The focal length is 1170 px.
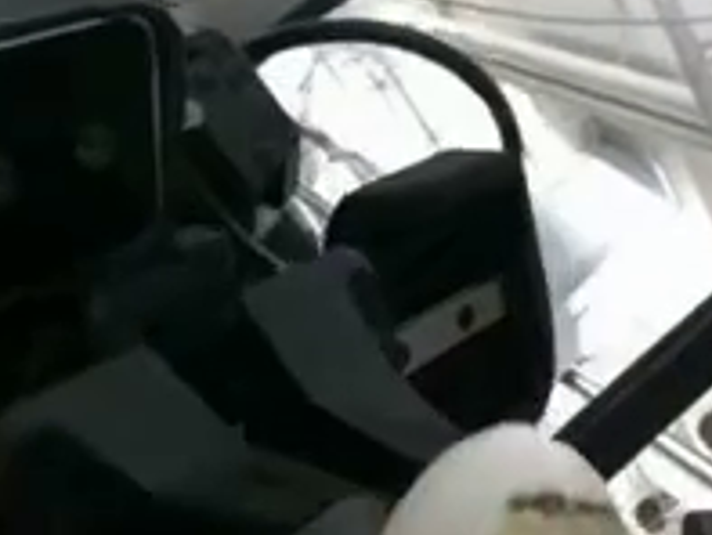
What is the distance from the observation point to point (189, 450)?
165 mm

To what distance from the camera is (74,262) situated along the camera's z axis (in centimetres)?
20.3

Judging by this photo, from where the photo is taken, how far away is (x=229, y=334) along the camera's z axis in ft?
0.633

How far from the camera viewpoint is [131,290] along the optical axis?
0.665 feet

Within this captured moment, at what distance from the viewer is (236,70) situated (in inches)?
12.30

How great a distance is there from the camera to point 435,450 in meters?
0.163

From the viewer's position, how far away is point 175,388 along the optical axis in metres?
0.175

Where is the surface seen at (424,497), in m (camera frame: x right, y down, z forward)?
(0.008, 0.028, 0.139)

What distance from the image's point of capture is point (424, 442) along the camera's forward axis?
6.47 inches

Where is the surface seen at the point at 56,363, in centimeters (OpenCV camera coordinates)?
(-4.9, 1.6, 19.6)

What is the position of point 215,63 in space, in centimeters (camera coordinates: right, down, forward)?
(-3.5, -5.2, 30.7)

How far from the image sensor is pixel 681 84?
4.026 meters
